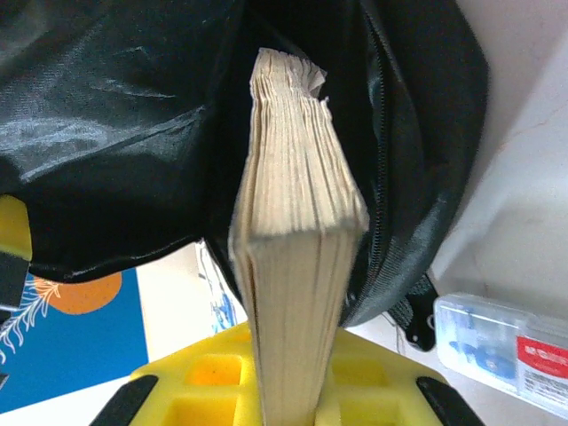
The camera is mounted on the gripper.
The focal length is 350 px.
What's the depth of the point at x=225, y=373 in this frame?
7.3 centimetres

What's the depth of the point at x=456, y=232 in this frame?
20.4 centimetres

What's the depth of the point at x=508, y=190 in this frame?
17.5 centimetres

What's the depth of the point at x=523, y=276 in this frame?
17.3 centimetres

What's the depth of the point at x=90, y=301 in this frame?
71.1 centimetres

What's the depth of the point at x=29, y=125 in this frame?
18.7 centimetres

